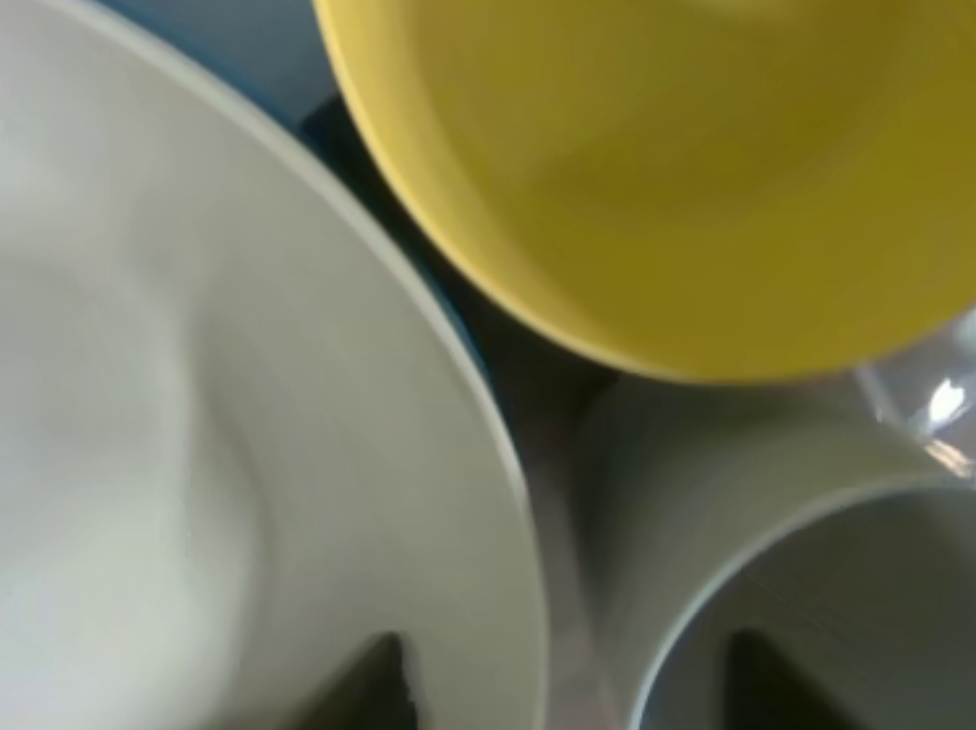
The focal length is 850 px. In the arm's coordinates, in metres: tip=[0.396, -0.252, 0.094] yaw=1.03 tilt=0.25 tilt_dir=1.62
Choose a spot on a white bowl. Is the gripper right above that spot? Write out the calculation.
White bowl: pixel (131, 475)
Spot straight below the gripper: (531, 551)
Error right in the image: about -0.065 m
Error up in the image: about -0.004 m
Image right, in the arm's axes = (cos(yaw), sin(yaw)) = (cos(1.03), sin(1.03)) = (0.515, 0.857)
Image up, in the arm's axes = (-sin(yaw), cos(yaw)) = (-0.857, 0.515)
Move = error right * image right + error up * image up = -0.065 * (0.515, 0.857) + (-0.004) * (-0.857, 0.515) = (-0.030, -0.058) m
New position = tip + move = (0.396, -0.252) + (-0.030, -0.058) = (0.366, -0.310) m
Length of the move = sqrt((-0.030)^2 + (-0.058)^2) = 0.065 m
Lined up (within 0.02 m)? 0.065 >= 0.02, so no
